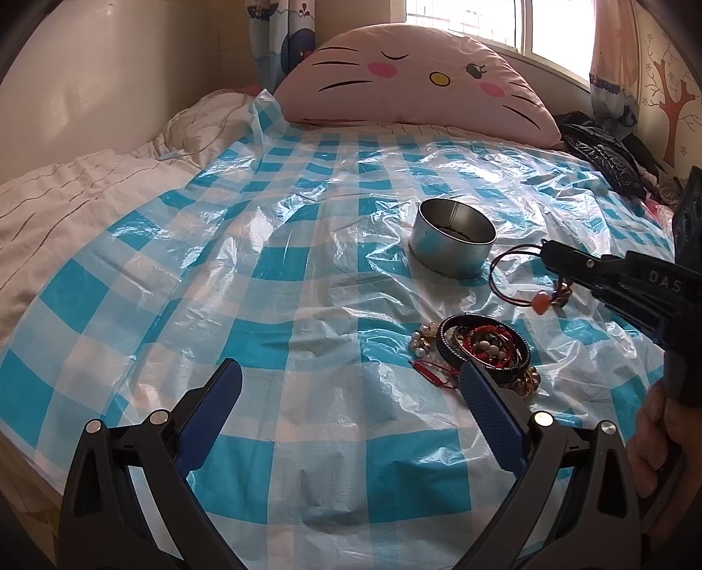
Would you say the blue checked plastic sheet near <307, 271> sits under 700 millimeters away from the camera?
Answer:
Yes
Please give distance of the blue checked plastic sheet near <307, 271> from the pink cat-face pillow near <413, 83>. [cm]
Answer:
81.6
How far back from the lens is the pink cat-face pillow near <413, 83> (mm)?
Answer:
693
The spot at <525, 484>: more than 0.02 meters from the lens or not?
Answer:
Yes
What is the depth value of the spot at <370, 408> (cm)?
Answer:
15.6
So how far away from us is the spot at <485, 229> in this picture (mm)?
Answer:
298
